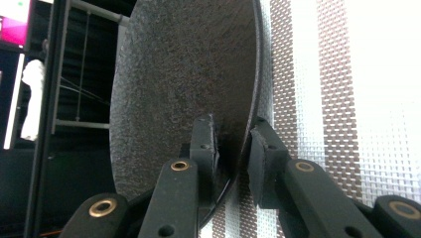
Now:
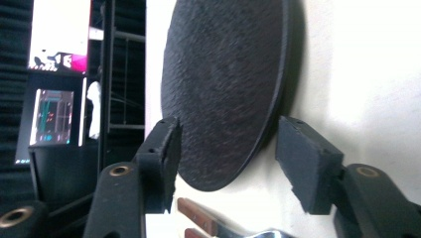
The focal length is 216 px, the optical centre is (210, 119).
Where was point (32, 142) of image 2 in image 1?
out of view
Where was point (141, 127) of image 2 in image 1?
[101, 126]
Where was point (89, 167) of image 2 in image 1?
[19, 179]
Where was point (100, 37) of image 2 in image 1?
[50, 0]
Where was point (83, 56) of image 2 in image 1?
[22, 23]
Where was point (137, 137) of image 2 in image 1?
[94, 139]
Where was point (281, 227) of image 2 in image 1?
out of view
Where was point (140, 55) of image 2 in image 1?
[104, 35]
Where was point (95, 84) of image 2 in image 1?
[37, 65]
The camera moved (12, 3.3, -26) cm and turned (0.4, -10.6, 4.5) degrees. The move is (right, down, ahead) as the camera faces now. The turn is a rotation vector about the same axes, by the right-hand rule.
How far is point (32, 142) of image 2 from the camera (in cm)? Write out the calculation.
In image 1: out of view, so can't triangulate
Depth by eye ~ 135.2 cm
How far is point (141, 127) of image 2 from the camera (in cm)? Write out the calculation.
In image 1: (101, 126)
Lens distortion: small
Without the rotation = (101, 126) rotated by (-0.4, 10.6, -4.5) degrees = (148, 133)
Parallax in x = 148 - 141 = 7 px, too small to triangulate
Depth by eye ~ 165.4 cm
